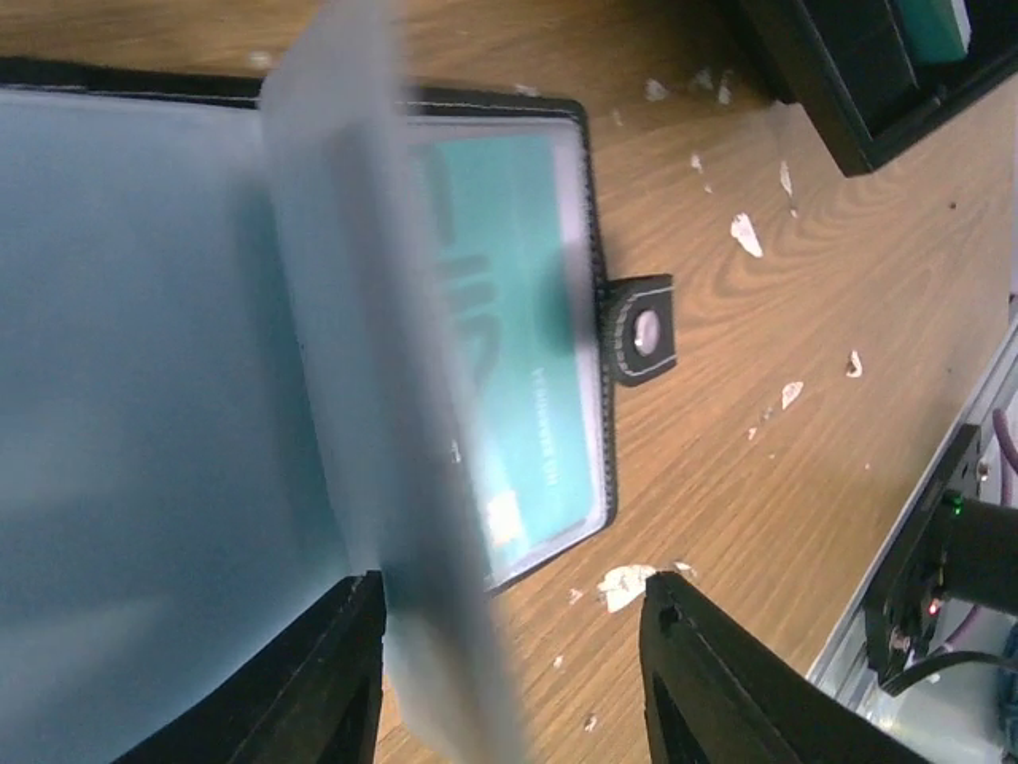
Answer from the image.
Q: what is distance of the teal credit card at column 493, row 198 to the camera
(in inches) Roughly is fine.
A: approximately 5 inches
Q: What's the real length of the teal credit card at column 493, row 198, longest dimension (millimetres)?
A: approximately 87 millimetres
